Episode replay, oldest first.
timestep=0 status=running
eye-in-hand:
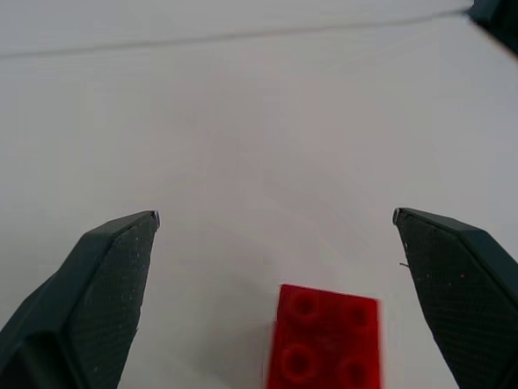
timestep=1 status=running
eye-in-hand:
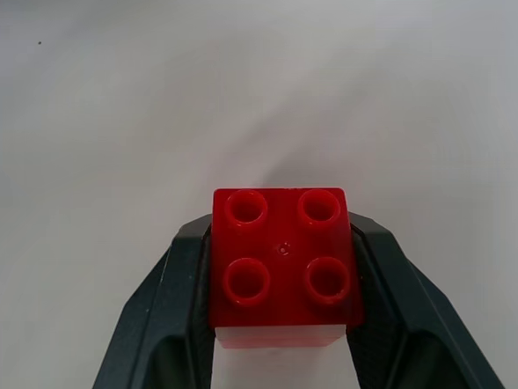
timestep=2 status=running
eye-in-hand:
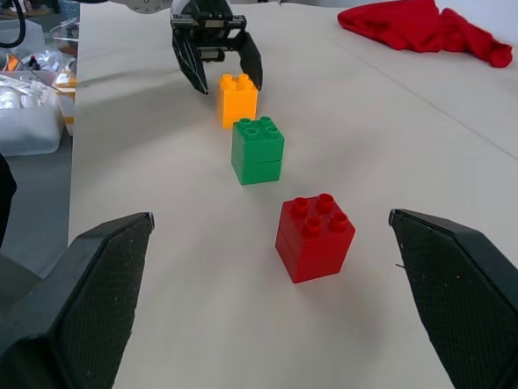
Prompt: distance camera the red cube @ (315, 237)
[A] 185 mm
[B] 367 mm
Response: A

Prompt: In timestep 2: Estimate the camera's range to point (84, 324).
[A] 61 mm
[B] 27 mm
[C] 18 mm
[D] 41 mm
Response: A

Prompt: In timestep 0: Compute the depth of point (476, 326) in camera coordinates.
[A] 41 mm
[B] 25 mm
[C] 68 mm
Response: C

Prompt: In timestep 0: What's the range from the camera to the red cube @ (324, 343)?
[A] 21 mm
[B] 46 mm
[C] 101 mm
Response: C

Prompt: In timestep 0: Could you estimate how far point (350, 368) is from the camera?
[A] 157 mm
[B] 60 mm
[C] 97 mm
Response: C

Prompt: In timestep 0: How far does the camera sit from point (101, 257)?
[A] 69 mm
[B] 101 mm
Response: A

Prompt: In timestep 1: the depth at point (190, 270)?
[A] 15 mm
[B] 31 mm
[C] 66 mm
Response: C

